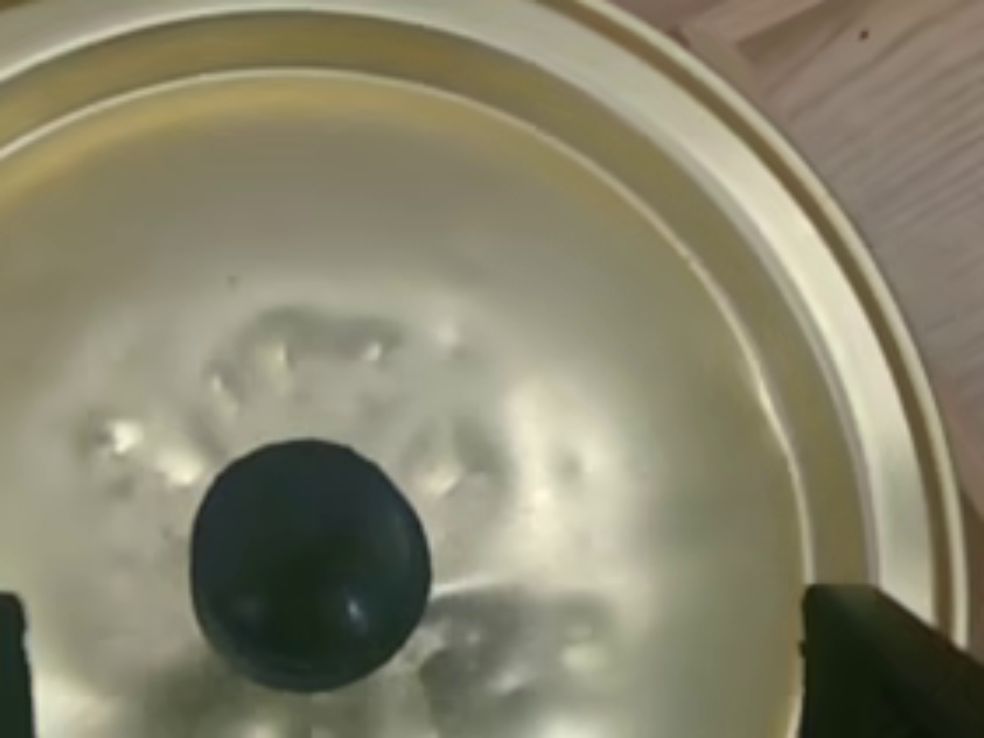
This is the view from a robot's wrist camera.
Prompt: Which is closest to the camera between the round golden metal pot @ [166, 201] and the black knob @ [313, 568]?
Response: The black knob is nearer the lens.

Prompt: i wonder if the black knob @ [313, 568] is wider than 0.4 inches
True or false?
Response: True.

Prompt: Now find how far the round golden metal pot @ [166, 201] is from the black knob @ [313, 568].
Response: They're about 59 millimetres apart.

